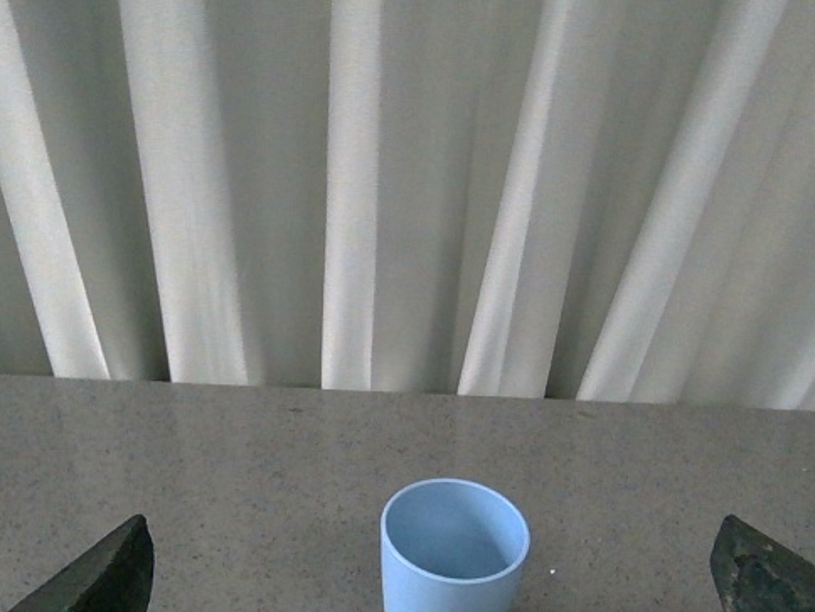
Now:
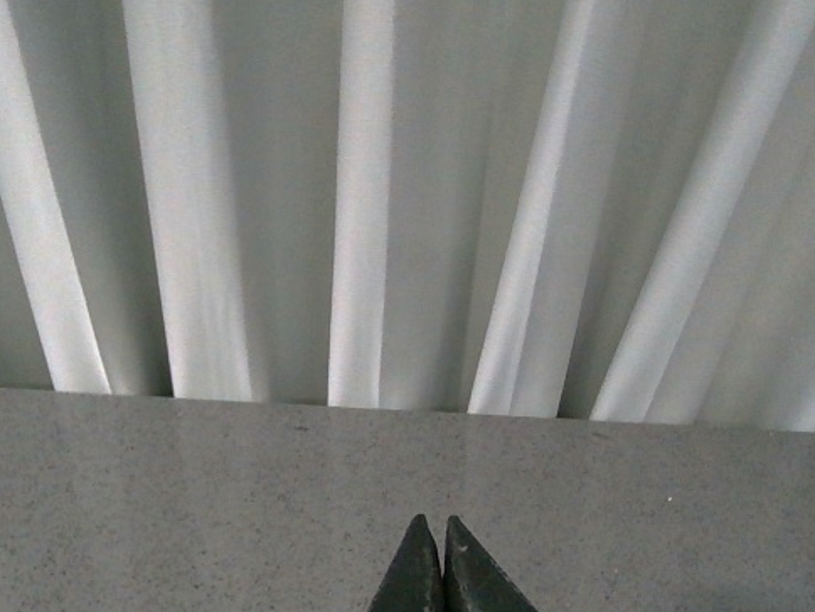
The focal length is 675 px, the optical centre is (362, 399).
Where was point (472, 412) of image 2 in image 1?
[461, 393]
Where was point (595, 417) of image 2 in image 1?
[581, 397]
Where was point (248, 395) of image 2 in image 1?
[244, 379]
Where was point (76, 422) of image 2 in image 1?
[77, 407]
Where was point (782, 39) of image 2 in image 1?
[751, 28]
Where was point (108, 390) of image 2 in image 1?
[107, 375]
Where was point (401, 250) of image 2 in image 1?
[390, 236]
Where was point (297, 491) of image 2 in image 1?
[292, 469]
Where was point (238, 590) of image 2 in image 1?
[235, 561]
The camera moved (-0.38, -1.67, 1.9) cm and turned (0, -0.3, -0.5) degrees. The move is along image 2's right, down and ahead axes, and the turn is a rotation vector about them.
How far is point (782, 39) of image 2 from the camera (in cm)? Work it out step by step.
Match in image 1: (751, 28)
Lens distortion: small
Without the rotation = (751, 28) rotated by (0, 0.3, 0.5) degrees = (759, 30)
Disparity in x = 759 - 782 = -23 px
Pixels from centre = 759 - 362 = 397 px
Depth = (focal length * move right - pixels from centre * move ahead) / disparity = (675 * (-0.38) - 397 * 1.9) / (-23) = (-256.5 - 754.3) / (-23) = -1010.8 / (-23) = 43.9 cm
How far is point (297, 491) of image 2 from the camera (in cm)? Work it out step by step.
Match in image 1: (292, 469)
Lens distortion: small
Without the rotation = (292, 469) rotated by (0, 0.3, 0.5) degrees = (295, 468)
Disparity in y = 468 - 491 = -23 px
Pixels from centre = 468 - 399 = 69 px
Depth = (focal length * move down - pixels from centre * move ahead) / disparity = (675 * (-1.67) - 69 * 1.9) / (-23) = (-1127.25 - 131.1) / (-23) = -1258.35 / (-23) = 54.7 cm
